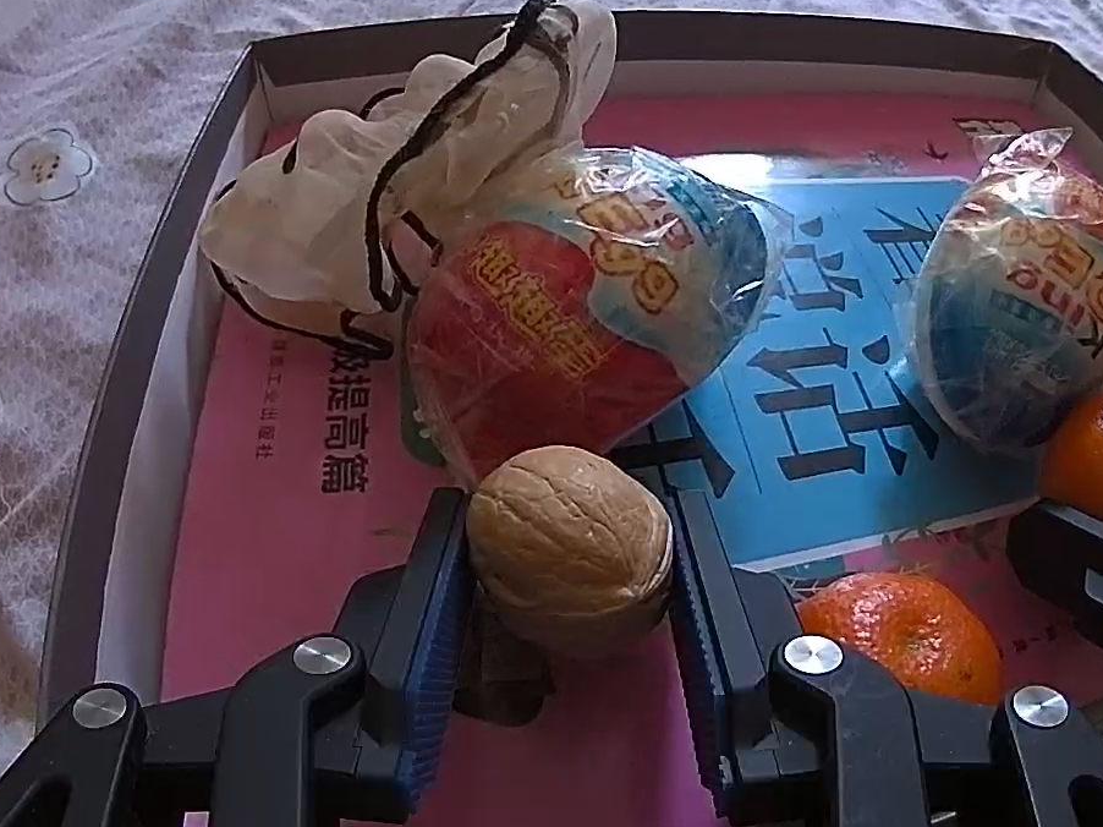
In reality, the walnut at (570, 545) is 28 millimetres wide.
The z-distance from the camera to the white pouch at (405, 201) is 129 millimetres.
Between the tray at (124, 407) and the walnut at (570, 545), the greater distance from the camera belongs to the tray.
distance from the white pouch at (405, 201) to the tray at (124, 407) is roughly 69 millimetres
